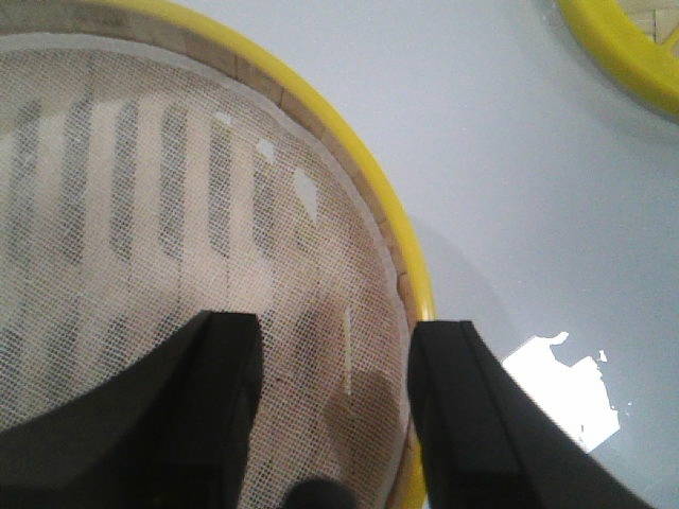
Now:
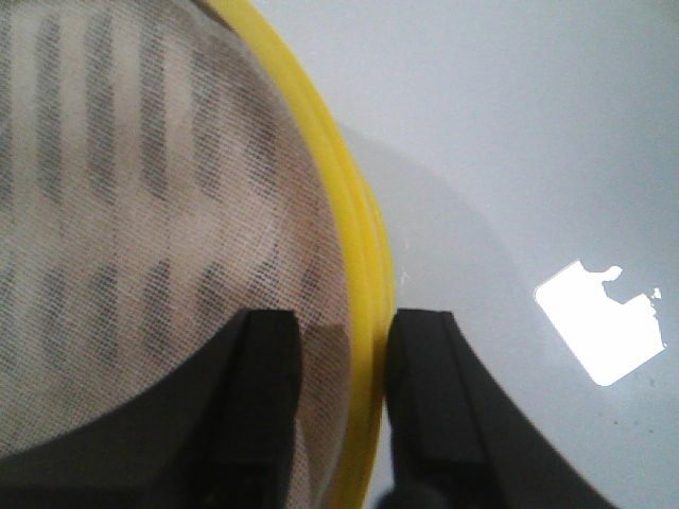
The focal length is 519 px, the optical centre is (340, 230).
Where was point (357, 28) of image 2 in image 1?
hidden
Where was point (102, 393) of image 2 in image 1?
hidden
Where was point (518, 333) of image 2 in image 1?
hidden
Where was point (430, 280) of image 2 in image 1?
hidden
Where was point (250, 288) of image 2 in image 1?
hidden
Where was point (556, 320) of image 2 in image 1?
hidden
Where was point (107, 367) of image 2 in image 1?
hidden
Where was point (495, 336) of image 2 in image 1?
hidden
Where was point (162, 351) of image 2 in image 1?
hidden
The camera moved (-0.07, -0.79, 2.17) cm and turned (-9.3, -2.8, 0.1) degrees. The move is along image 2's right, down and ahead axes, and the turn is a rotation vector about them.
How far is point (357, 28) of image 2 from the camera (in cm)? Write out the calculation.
Same point in image 1: hidden, so can't triangulate
Depth by eye: about 23.3 cm
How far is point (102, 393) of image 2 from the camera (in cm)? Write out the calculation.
Same point in image 1: hidden, so can't triangulate
Depth by eye: about 16.7 cm
